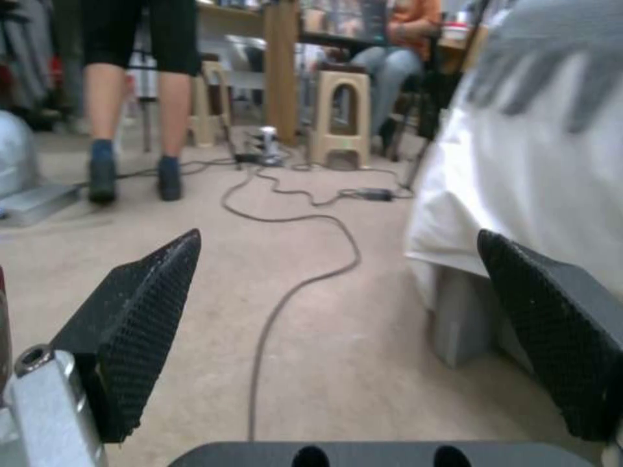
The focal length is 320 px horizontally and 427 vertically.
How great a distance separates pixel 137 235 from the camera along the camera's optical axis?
915 mm

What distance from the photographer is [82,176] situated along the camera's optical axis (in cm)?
121.7

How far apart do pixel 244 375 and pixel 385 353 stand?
0.870 ft

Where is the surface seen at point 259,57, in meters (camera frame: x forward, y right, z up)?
(2.620, -0.446, 1.127)

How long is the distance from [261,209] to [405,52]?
119.5 cm

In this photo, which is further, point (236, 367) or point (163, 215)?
point (163, 215)

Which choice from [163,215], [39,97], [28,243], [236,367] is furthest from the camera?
[39,97]

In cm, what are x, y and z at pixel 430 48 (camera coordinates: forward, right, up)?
(187.6, 71.2, 85.1)

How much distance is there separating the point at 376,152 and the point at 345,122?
0.44 m

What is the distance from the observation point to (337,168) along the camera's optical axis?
165.9cm

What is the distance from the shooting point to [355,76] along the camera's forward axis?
1538 mm

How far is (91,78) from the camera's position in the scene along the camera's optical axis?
3.247 feet

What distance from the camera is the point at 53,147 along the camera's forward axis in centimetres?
146.4

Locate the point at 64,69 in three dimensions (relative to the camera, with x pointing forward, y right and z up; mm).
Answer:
(1698, -1362, 688)

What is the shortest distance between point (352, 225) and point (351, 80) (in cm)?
69.9

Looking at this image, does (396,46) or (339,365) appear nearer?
(339,365)

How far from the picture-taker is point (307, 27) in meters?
1.49

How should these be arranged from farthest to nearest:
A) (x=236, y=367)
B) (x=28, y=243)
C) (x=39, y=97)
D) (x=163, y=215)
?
(x=39, y=97), (x=163, y=215), (x=28, y=243), (x=236, y=367)

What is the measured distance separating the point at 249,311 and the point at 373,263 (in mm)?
376

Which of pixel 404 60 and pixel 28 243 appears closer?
pixel 28 243

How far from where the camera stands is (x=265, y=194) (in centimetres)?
128.1

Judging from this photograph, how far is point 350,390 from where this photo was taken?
0.53 meters

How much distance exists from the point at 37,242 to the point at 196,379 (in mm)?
644
